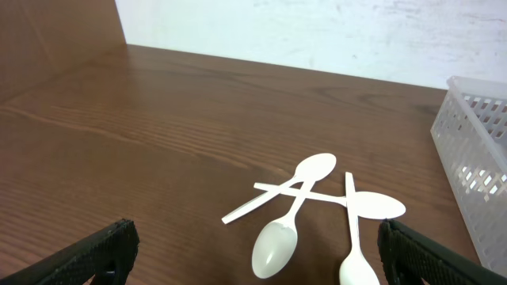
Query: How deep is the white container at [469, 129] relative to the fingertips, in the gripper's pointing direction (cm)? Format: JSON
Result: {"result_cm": 20.2}
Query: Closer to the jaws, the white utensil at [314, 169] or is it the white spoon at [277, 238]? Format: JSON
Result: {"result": "white spoon"}
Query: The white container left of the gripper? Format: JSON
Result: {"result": false}
